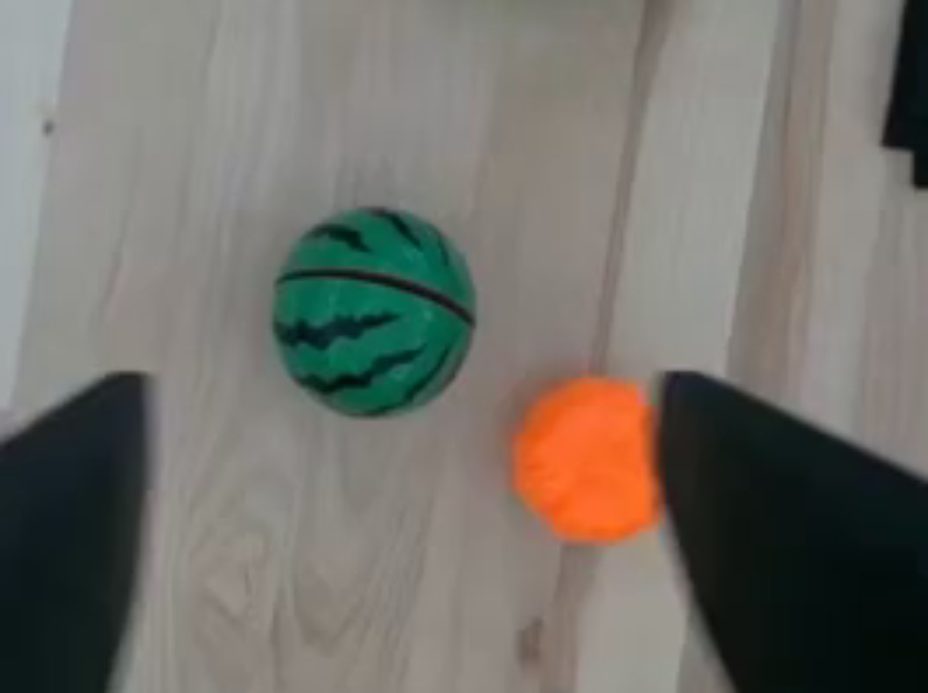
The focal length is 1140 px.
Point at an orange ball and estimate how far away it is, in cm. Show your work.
Position in the image: (586, 474)
Endpoints: (586, 379), (586, 540)
Apparent size = 540 - 379 = 161 px
Real size ~ 4.8 cm
Depth = focal length * real size / apparent size = 1140 * 4.8 / 161 = 34.0 cm
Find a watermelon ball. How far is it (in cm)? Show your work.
Position in the image: (376, 281)
Endpoints: (374, 211), (374, 414)
Apparent size = 414 - 211 = 203 px
Real size ~ 5.8 cm
Depth = focal length * real size / apparent size = 1140 * 5.8 / 203 = 32.6 cm
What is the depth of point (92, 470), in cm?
8.6
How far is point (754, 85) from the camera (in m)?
0.382
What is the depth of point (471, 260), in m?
0.373
